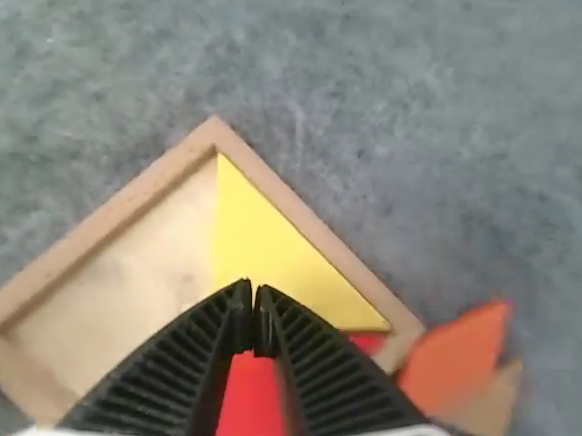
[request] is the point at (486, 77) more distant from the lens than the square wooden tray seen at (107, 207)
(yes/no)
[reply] yes
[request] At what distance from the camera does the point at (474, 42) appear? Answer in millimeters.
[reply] 223
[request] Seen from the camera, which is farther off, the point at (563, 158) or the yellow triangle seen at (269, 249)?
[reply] point at (563, 158)
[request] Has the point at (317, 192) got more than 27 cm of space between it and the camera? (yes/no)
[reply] no
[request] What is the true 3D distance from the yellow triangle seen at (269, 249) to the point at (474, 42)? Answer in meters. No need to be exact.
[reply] 0.14
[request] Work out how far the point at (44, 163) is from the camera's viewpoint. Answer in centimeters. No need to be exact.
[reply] 18
